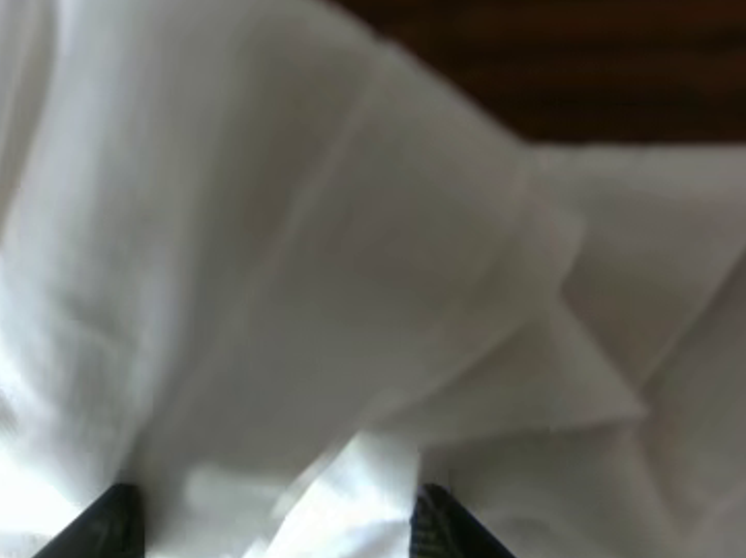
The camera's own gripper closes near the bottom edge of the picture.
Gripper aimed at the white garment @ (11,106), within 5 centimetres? no
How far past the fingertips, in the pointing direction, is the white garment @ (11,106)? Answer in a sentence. For the fingertips to be even with the white garment @ (11,106), the arm must advance 17 millimetres.
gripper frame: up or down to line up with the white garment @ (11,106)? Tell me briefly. Move up.
